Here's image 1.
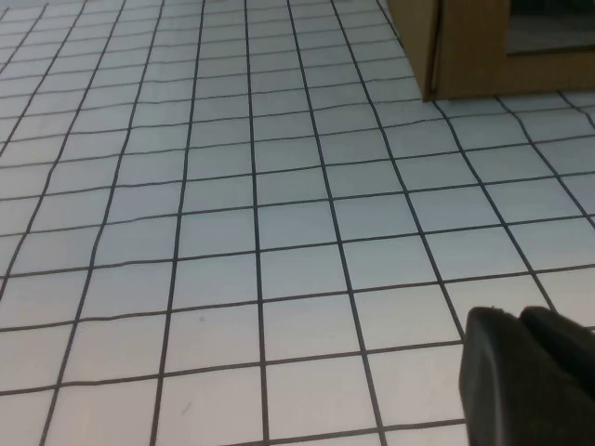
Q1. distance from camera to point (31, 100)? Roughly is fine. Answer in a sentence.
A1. In camera coordinates, point (31, 100) has a depth of 48 centimeters.

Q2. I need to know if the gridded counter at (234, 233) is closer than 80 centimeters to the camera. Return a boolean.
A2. true

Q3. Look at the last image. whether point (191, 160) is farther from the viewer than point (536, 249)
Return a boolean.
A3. true

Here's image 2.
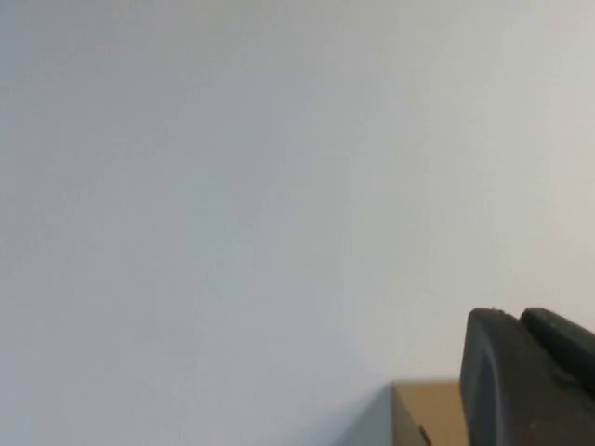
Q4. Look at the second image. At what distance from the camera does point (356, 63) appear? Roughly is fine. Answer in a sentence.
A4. The distance from the camera to point (356, 63) is 44 centimeters.

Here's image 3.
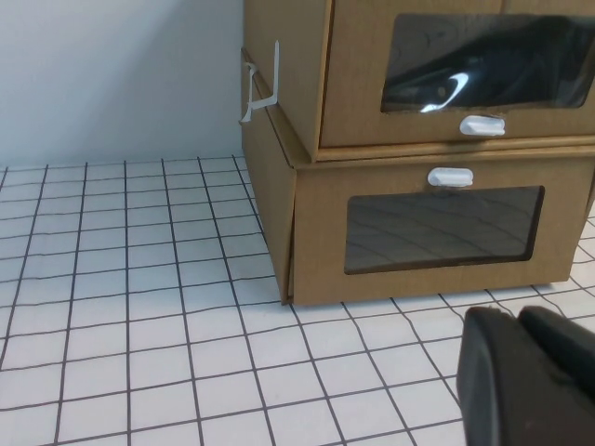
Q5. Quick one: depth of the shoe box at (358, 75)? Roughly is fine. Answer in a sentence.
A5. In camera coordinates, the shoe box at (358, 75) has a depth of 40 centimeters.

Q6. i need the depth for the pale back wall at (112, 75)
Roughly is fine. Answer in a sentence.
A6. The pale back wall at (112, 75) lies at roughly 68 centimeters from the camera.

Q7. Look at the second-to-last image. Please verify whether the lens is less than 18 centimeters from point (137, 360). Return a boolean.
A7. false

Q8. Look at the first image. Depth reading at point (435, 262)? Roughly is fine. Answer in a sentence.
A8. The distance from the camera to point (435, 262) is 31 centimeters.

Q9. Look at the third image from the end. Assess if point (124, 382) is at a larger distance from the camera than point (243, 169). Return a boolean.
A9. false

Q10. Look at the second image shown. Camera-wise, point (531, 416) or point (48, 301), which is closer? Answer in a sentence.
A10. Of point (531, 416) and point (48, 301), the shallower in depth is point (531, 416).

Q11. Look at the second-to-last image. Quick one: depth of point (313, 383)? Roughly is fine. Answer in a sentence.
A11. From where the picture was taken, point (313, 383) is about 47 centimeters away.

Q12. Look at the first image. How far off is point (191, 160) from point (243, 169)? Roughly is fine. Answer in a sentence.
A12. distance from point (243, 169) to point (191, 160) is roughly 4 centimeters

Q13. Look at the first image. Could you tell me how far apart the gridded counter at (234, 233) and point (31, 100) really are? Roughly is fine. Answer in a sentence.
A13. Measured point to point, the gridded counter at (234, 233) and point (31, 100) are 26 centimeters apart.

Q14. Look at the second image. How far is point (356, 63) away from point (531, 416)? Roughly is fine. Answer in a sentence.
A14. A straight line from point (356, 63) to point (531, 416) would be 40 centimeters long.

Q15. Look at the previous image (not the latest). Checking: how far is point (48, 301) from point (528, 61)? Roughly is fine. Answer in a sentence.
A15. Taking depth into account, point (48, 301) and point (528, 61) are 42 centimeters apart.

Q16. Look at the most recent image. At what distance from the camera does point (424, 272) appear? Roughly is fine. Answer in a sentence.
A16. Point (424, 272) is at a depth of 51 centimeters.

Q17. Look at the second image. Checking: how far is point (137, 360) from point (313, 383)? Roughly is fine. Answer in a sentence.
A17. The real-world distance between point (137, 360) and point (313, 383) is approximately 14 centimeters.

